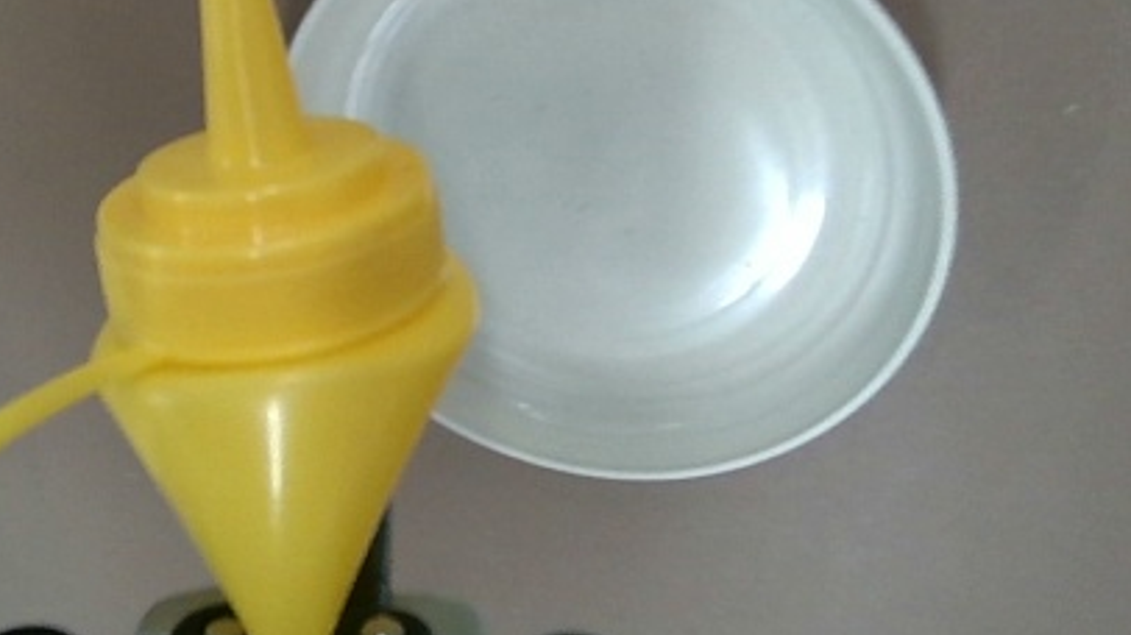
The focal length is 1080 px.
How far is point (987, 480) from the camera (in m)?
0.347
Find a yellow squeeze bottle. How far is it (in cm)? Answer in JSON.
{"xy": [293, 302], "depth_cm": 10.8}
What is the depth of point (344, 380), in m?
0.110
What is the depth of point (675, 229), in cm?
33.3
